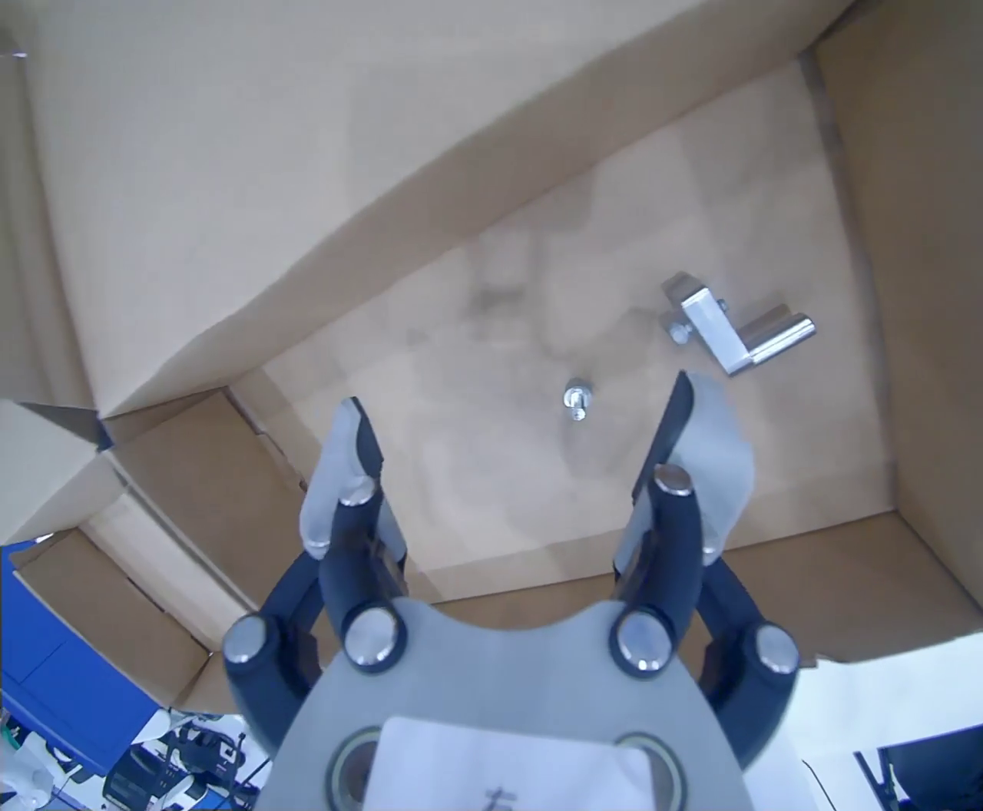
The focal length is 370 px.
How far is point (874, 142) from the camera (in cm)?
10.5
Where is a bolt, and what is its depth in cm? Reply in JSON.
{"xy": [574, 399], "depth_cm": 16.3}
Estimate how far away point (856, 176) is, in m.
0.12
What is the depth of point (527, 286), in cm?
15.4
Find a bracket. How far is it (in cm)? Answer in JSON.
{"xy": [717, 331], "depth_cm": 12.6}
